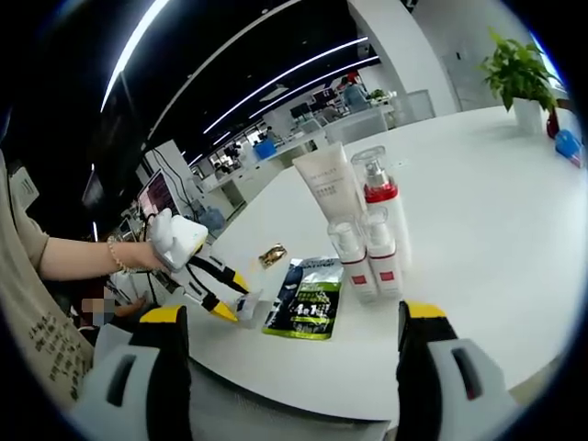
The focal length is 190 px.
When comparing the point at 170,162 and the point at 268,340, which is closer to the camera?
the point at 268,340

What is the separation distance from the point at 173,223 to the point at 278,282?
0.212 m

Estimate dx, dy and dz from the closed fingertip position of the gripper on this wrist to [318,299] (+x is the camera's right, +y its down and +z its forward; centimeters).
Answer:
(2.7, 6.0, 13.3)

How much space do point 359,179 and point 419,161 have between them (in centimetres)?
41.0

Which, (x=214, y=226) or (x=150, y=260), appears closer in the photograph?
(x=150, y=260)

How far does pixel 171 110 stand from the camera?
274.7cm

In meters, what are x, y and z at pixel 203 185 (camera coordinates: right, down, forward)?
(-1.748, -0.695, 3.500)

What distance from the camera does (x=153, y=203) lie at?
68.3 cm

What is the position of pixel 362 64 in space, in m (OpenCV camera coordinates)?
(1.929, -4.260, 3.741)

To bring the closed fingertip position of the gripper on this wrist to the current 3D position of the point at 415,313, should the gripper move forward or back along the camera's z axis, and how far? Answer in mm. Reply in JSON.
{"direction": "back", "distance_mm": 50}

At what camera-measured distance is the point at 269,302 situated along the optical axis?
309 millimetres

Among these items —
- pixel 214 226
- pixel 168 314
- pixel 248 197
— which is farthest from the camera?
pixel 214 226

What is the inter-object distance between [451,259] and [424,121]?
973mm

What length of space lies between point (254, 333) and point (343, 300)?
145mm

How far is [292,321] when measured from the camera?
0.249 metres

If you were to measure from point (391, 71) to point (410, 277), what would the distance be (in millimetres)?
2793

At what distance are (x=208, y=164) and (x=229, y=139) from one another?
96.9 cm

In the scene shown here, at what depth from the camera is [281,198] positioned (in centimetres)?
76.5

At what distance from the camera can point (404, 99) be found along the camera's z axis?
1371 millimetres

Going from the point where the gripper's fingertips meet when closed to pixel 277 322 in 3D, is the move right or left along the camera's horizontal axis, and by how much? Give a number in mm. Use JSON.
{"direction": "left", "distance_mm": 34}

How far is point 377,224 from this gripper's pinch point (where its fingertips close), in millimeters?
88

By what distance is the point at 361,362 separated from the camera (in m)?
0.154

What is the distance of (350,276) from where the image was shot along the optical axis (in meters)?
0.199

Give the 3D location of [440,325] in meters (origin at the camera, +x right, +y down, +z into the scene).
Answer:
(0.072, 0.051, 0.062)

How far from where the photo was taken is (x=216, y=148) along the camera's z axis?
506.1cm

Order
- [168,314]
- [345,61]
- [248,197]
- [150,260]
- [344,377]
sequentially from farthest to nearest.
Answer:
[345,61]
[248,197]
[150,260]
[344,377]
[168,314]

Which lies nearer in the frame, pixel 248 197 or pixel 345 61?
pixel 248 197
